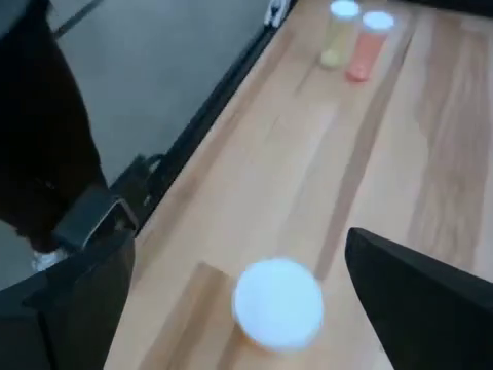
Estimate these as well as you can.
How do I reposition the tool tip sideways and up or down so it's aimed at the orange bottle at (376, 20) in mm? Right: 136 millimeters and up: 91 millimeters
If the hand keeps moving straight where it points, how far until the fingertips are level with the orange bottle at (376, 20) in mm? 229 millimeters
